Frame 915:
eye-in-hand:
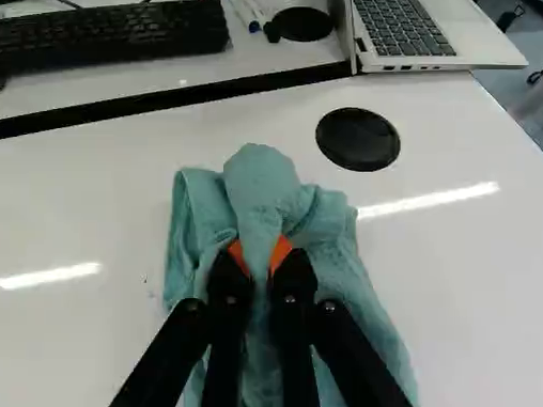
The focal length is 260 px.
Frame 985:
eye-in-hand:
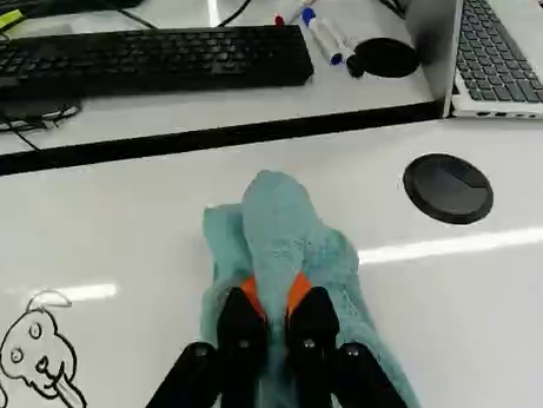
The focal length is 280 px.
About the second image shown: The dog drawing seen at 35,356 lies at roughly 21 centimeters from the camera.
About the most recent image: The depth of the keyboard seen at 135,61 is 36 centimeters.
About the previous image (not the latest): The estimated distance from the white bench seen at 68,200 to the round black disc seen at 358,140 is 30 centimeters.
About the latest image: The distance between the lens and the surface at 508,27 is 43 centimeters.
